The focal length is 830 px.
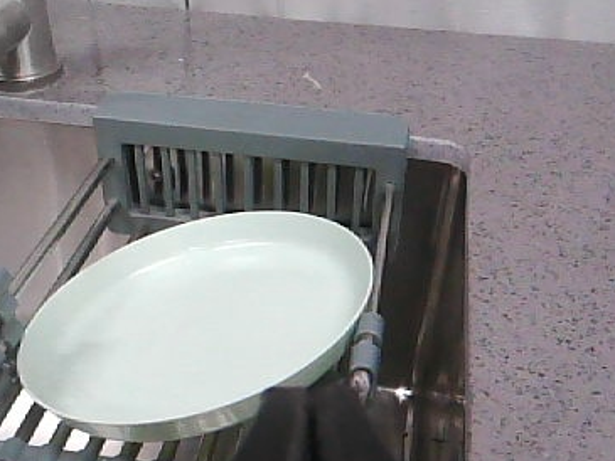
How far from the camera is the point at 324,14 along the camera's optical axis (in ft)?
2.157

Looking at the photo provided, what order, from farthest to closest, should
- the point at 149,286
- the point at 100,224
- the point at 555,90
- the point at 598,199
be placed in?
the point at 555,90, the point at 100,224, the point at 149,286, the point at 598,199

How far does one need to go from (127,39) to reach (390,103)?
0.693 feet

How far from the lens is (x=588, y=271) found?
0.395 metres

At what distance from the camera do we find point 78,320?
0.459 meters

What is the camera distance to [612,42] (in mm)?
628

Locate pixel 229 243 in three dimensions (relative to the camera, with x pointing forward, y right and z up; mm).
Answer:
(500, -46, -7)

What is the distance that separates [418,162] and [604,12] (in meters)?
0.222

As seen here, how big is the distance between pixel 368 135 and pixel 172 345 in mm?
173

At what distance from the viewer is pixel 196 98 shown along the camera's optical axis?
1.781 ft

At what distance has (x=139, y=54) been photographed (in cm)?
60.0

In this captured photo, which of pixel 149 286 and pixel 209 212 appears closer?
pixel 149 286

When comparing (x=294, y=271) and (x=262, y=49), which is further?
(x=262, y=49)

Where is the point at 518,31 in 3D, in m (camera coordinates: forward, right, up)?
(0.638, 0.160, 0.152)

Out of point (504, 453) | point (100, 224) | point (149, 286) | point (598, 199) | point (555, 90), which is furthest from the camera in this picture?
point (555, 90)

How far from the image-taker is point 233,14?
664 millimetres

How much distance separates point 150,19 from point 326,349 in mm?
385

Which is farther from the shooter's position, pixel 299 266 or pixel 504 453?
pixel 299 266

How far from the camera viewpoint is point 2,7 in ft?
1.669

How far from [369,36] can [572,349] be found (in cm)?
35.0

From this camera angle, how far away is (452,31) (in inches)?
25.25

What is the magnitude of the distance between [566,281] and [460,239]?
0.207 feet

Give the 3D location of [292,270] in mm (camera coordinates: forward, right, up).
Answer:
(468, -8, -22)
